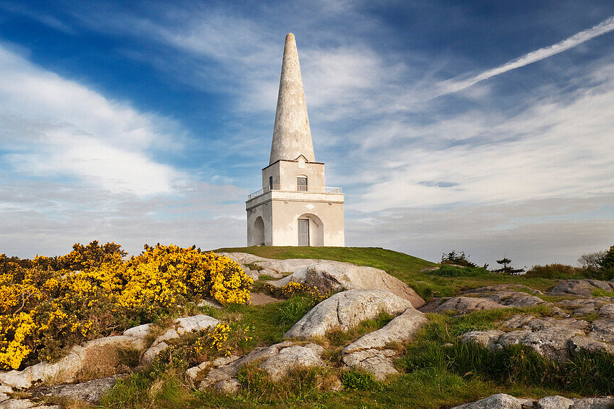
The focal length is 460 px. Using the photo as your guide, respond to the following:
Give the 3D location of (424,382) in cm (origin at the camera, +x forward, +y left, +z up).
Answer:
(784, -203, -307)

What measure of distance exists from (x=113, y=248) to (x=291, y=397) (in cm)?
1237

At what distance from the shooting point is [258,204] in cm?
3950

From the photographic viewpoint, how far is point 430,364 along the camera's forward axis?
8.50m

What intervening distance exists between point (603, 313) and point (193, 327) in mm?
9259

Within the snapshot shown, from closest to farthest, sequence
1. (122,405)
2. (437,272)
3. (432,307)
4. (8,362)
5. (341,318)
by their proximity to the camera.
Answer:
(122,405)
(8,362)
(341,318)
(432,307)
(437,272)

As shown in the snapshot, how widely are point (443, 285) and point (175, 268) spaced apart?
9.92 meters

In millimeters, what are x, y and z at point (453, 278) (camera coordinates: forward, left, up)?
(21331, -6820, -3471)

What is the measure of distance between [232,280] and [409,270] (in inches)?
639

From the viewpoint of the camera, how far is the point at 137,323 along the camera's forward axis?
10.7 m

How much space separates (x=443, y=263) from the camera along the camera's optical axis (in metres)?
32.5

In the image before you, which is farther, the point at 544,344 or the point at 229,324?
the point at 229,324

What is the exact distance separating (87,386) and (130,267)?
225 inches

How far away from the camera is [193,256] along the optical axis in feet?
47.5

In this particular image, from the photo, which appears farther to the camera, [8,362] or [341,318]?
[341,318]

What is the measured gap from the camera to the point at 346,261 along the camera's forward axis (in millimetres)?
29267

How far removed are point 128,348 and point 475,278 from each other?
17045 mm

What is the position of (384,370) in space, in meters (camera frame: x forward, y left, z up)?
(8.30, -1.40, -3.03)

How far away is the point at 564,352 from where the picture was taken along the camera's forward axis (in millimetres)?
7854

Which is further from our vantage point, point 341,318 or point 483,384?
point 341,318

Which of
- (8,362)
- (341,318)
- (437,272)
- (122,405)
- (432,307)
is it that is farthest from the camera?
(437,272)

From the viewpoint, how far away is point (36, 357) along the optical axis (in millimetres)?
9070

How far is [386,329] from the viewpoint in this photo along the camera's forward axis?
390 inches
